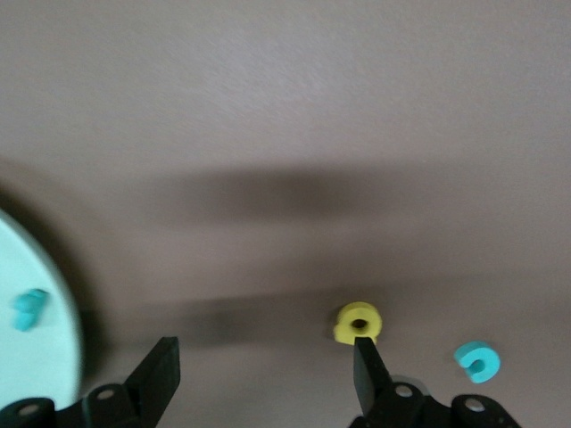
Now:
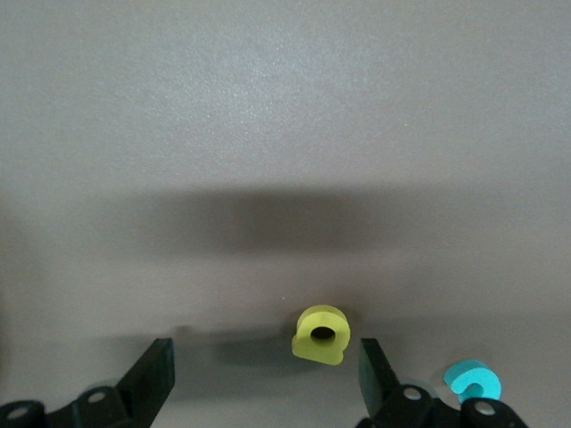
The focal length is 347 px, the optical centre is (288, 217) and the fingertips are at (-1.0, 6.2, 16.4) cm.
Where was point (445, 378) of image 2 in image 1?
[455, 355]
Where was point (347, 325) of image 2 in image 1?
[378, 317]
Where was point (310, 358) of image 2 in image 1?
[350, 343]
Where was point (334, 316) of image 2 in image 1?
[367, 311]
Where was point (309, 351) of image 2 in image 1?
[348, 337]
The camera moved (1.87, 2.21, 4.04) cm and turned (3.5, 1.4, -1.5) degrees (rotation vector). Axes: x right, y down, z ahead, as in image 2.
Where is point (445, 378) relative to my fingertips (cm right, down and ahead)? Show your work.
Same point in image 1: (455, 355)
Lens distortion: small
Without the rotation = (455, 355) rotated by (-3.5, -1.4, 1.5) degrees = (445, 383)
Parallax in y = 383 - 378 = 5 px, too small to triangulate
Depth by eye ≈ 16.8 cm
Right of the camera = (x - centre x) * depth / focal length = (445 - 288) * 16.8 / 347 = 7.6 cm
Down from the camera = (y - centre y) * depth / focal length = (378 - 217) * 16.8 / 347 = 7.8 cm
From the fingertips = (right, down, depth) - fingertips = (7.6, 7.8, 16.8) - (-1.0, 6.2, 16.4) = (8.6, 1.6, 0.4) cm
Between the fingers? no
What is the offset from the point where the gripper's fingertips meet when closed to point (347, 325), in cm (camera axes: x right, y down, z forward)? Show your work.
Same point in image 1: (378, 317)
Lens distortion: small
Without the rotation = (378, 317) rotated by (-3.5, -1.4, 1.5) degrees = (368, 342)
Parallax in x = 368 - 347 = 21 px
Pixels from centre = 368 - 288 = 80 px
Depth = (focal length * move right - pixels from centre * move ahead) / parallax = (347 * 1.87 - 80 * 4.04) / 21 = (648.89 - 323.2) / 21 = 325.69 / 21 = 15.5 cm
Right of the camera = (x - centre x) * depth / focal length = (347 - 288) * 15.5 / 347 = 2.6 cm
Down from the camera = (y - centre y) * depth / focal length = (325 - 217) * 15.5 / 347 = 4.8 cm
From the fingertips = (right, down, depth) - fingertips = (2.6, 4.8, 15.5) - (-1.0, 6.2, 16.4) = (3.6, -1.4, -0.9) cm
Between the fingers? maybe
